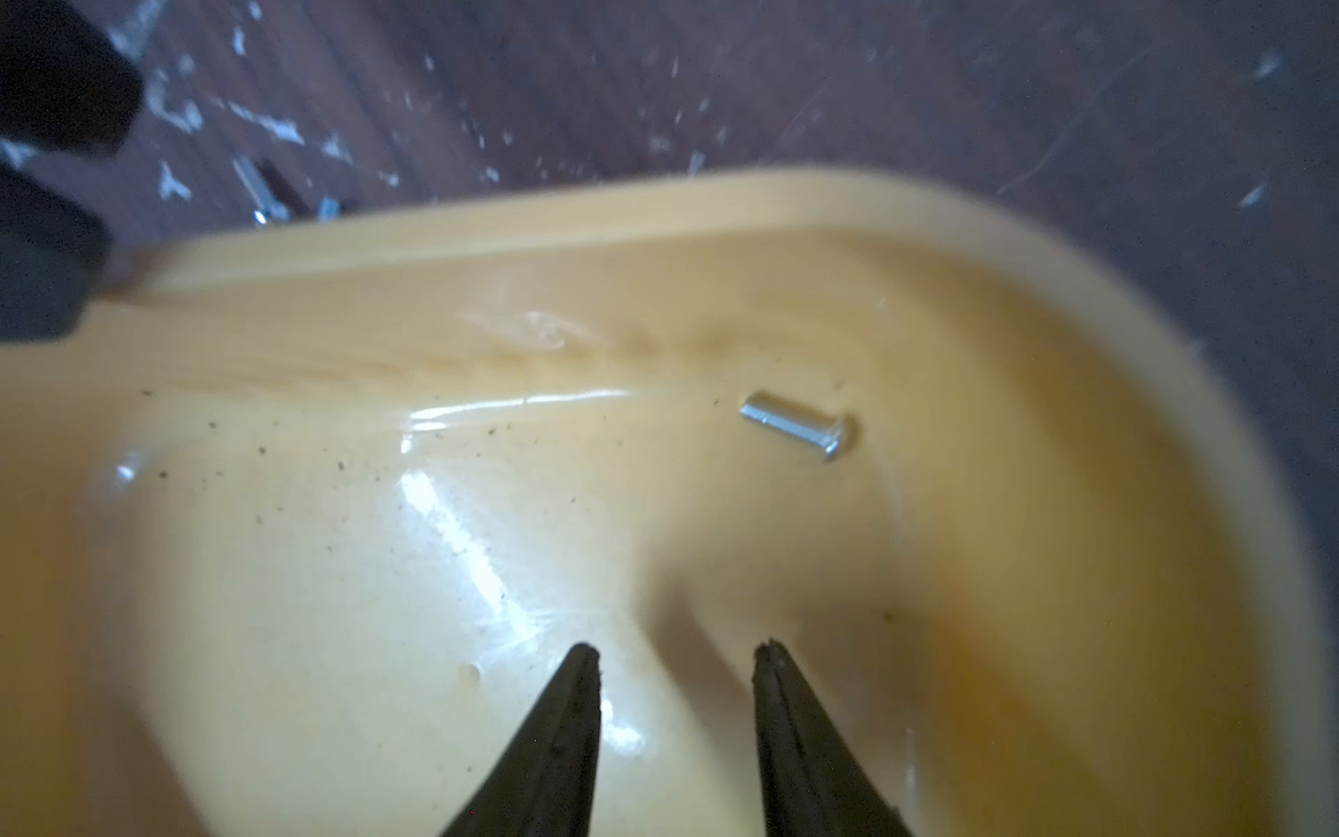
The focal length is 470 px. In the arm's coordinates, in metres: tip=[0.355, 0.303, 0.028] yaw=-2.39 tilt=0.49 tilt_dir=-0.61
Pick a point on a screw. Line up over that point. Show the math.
Screw: at (802, 423)
Going straight down, the gripper lands at: (679, 640)
Offset right in the picture ≈ 0.028 m
Offset up in the picture ≈ 0.049 m
Picture right, in the arm's axes = (cos(yaw), sin(yaw)) = (cos(-2.39), sin(-2.39)) = (-0.731, -0.683)
Picture up, in the arm's axes = (-sin(yaw), cos(yaw)) = (0.683, -0.731)
Move = offset right × picture right + offset up × picture up = 0.028 × (-0.731, -0.683) + 0.049 × (0.683, -0.731) = (0.013, -0.055) m
New position = tip + move = (0.355, 0.303) + (0.013, -0.055) = (0.368, 0.248) m
Length of the move = √(0.013² + (-0.055)²) = 0.057 m
Lined up before moving (within 0.02 m)? 0.057 ≥ 0.02, so no
